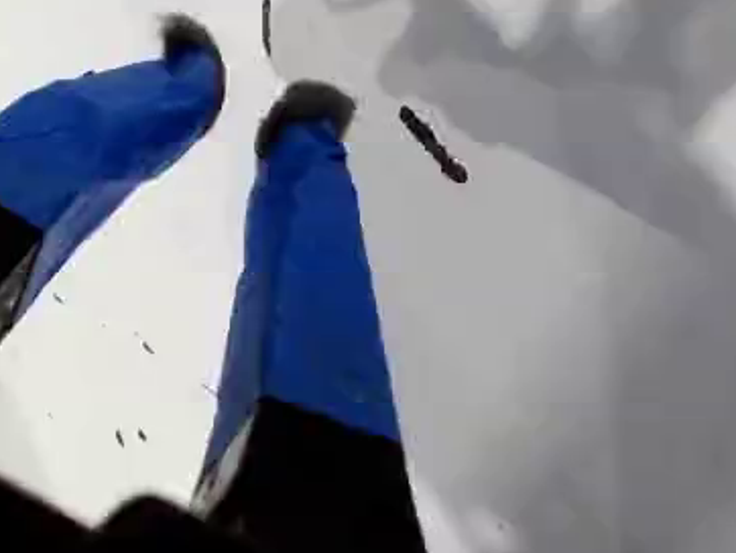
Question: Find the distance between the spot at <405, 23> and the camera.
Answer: 18 centimeters

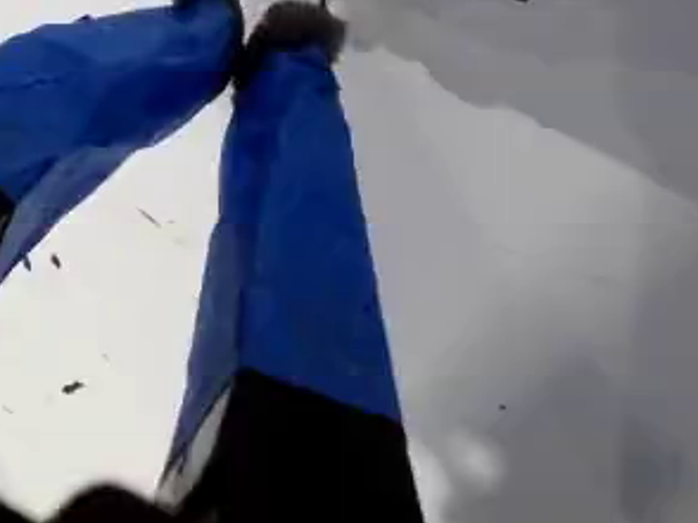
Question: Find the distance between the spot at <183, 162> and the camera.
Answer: 21 centimeters

